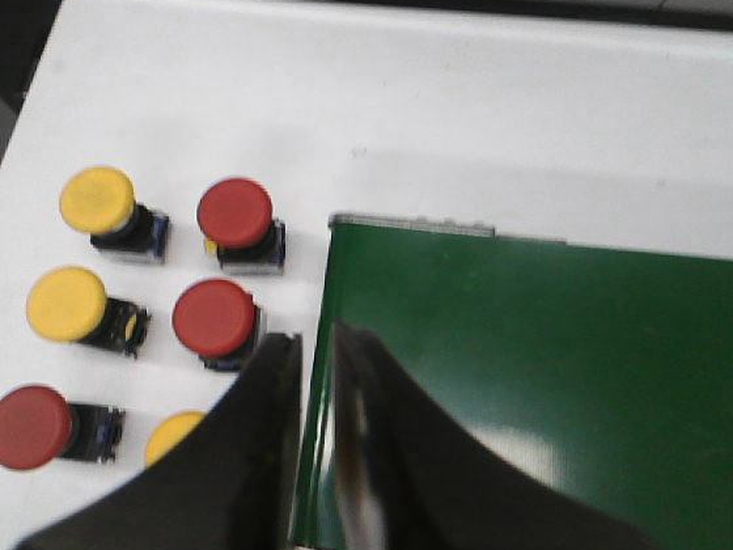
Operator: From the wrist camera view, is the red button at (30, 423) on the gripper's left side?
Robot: Yes
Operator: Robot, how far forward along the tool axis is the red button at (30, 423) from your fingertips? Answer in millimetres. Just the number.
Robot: 146
